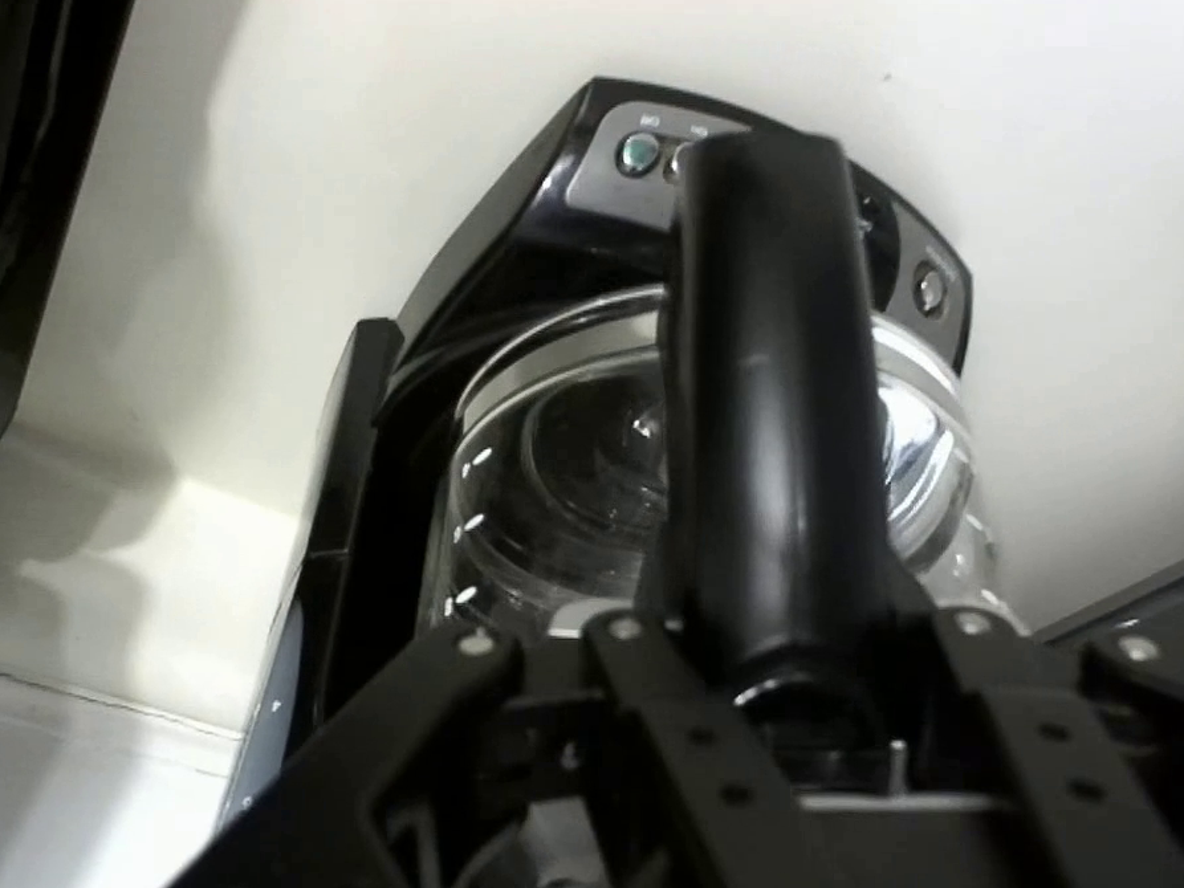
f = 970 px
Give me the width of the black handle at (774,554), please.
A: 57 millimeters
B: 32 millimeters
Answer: B
